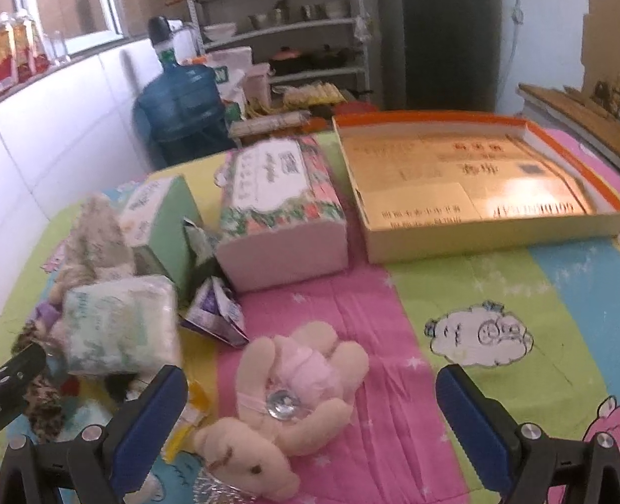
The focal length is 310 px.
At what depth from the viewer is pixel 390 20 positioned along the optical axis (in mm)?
1477

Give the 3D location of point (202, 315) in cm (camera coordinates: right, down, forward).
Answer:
(-6.9, 4.0, 18.4)

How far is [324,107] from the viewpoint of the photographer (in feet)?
4.143

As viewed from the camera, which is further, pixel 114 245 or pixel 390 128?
pixel 390 128

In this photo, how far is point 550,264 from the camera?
0.649ft

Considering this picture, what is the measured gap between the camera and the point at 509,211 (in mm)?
241

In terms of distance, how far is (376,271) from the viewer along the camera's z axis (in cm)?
21.7

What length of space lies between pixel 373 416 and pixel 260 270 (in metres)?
0.120

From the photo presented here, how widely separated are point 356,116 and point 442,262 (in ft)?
0.771

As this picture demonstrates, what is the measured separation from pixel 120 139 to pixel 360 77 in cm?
162.8

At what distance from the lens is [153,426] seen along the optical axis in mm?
75

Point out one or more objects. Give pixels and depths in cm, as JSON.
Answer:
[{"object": "green tissue box", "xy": [158, 218], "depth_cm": 20.0}, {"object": "open orange-rimmed box", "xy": [472, 178], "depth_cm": 27.8}, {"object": "floral tissue box", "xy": [283, 213], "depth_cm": 19.0}, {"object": "tissue pack", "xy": [123, 328], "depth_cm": 14.9}]

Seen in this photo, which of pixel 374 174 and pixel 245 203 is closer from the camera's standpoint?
pixel 245 203

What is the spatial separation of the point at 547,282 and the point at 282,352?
0.207 m

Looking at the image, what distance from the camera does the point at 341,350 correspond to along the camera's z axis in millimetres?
159

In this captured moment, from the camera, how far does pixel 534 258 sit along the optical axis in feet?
0.670

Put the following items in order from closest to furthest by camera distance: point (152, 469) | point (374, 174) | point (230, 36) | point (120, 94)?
1. point (152, 469)
2. point (374, 174)
3. point (120, 94)
4. point (230, 36)

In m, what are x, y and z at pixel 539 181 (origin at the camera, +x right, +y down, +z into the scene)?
(0.256, -0.085, 0.266)
